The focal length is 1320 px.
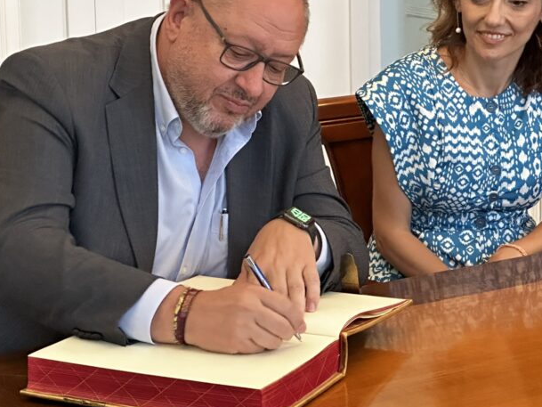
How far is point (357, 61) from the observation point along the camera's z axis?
16.6ft

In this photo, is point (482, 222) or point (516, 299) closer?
point (516, 299)

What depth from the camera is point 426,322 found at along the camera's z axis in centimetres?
182

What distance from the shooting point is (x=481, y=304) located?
190 centimetres

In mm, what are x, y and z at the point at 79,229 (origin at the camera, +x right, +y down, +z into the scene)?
(-276, 37, 1892)

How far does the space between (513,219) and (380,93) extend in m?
0.41

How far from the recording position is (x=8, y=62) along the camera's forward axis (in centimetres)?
194

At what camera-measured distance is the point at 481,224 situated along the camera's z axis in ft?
9.04

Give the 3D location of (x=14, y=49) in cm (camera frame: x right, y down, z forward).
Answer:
(-75, -45, 385)

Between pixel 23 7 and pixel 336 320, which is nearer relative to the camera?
pixel 336 320

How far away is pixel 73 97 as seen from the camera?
74.3 inches

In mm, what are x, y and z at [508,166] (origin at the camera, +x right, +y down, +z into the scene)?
(487, -75, 2729)

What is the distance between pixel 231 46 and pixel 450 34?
42.0 inches

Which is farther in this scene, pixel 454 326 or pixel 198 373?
pixel 454 326

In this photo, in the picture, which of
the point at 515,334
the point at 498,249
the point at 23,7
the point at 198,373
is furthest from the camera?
the point at 23,7

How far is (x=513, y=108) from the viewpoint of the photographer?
2764 mm

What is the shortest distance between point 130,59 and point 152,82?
0.05 meters

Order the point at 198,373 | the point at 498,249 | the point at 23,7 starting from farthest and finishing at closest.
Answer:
1. the point at 23,7
2. the point at 498,249
3. the point at 198,373

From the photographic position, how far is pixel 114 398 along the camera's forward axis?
150 cm

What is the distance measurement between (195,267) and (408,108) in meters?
0.83

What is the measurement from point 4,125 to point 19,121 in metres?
0.03

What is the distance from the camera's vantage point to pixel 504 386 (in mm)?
1581

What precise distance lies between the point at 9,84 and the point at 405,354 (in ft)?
2.30
